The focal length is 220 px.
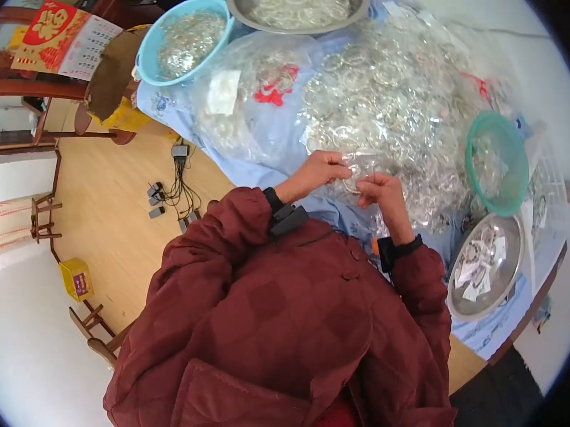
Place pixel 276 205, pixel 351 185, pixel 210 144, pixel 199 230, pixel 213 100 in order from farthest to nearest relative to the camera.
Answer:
pixel 210 144, pixel 213 100, pixel 351 185, pixel 276 205, pixel 199 230

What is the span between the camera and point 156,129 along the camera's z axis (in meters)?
1.369

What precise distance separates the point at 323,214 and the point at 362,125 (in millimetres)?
233

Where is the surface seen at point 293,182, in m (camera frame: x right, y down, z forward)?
(0.015, -0.053, 0.372)

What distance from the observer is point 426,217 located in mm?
488

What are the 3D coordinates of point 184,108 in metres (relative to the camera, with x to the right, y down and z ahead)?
(-0.287, -0.307, 0.533)

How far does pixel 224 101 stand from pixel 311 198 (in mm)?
331

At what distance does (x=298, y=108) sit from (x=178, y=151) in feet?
3.818

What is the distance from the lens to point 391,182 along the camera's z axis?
363 mm

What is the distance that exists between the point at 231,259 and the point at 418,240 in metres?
0.331

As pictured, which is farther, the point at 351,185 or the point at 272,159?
the point at 272,159

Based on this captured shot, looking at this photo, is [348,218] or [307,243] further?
[348,218]

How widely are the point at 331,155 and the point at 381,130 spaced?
0.161 m

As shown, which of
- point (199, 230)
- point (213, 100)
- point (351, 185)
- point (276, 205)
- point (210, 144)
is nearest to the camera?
point (199, 230)

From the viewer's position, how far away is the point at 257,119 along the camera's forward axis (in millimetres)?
523

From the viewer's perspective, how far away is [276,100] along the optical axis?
499 mm

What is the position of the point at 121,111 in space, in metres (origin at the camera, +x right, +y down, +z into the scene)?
(-0.754, -0.481, 0.723)

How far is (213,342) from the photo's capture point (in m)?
0.139

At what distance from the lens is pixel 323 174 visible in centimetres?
37.3

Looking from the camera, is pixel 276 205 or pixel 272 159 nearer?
pixel 276 205

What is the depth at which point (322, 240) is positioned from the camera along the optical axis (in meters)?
0.349

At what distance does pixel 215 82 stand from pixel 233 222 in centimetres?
40.0

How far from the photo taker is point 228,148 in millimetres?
487
